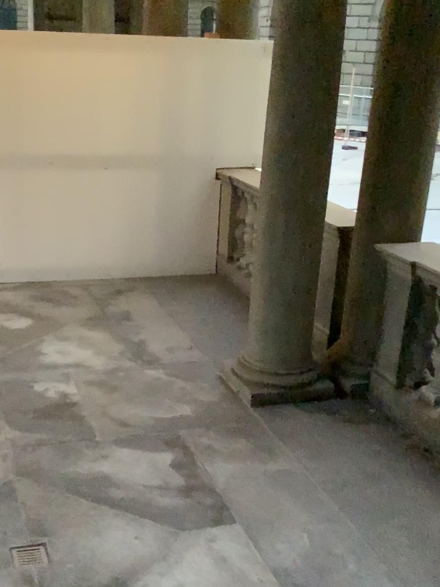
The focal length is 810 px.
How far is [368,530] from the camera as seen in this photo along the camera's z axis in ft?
12.3

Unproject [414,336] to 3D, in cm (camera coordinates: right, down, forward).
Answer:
(116, 26, 489)

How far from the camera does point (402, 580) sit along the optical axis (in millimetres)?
3378

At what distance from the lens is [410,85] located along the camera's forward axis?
16.0 feet

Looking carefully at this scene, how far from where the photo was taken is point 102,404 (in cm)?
481

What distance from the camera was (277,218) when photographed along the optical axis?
4793mm

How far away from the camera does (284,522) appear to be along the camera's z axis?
148 inches

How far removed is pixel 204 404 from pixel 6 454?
127 cm

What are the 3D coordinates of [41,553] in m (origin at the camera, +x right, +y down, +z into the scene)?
(-0.77, 1.13, 3.41)

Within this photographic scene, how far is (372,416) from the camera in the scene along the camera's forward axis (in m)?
4.94

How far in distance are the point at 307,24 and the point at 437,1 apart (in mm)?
767

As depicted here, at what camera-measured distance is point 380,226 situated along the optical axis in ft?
16.6

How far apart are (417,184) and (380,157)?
0.95 ft

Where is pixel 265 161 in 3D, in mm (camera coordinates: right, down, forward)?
(262, -759, 4744)

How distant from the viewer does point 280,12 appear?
4505mm
